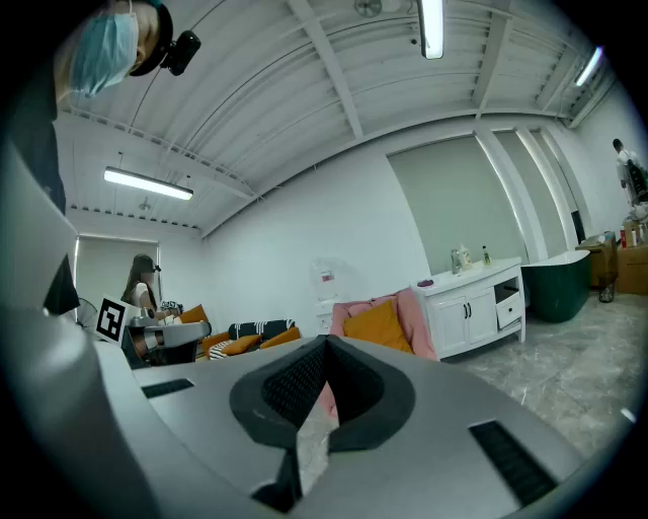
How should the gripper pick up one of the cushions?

Pinch it firmly by an edge or corner and lift slowly, since it is soft and will sag.

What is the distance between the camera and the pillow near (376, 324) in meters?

Roughly 0.90 meters

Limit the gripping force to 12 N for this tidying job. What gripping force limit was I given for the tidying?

12 N

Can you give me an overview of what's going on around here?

This is a bright, white-walled room with long ceiling lights, seen through a wide fisheye lens. Colourful cushions and seating line the wall near a white vanity cabinet, and a dark green tub stands on the grey floor beyond it. Someone in a face mask leans in at the upper left, and other figures are visible farther back.

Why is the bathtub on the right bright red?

It isn't red; the tub is dark green.

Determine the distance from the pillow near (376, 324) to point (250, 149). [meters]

Roughly 2.39 meters

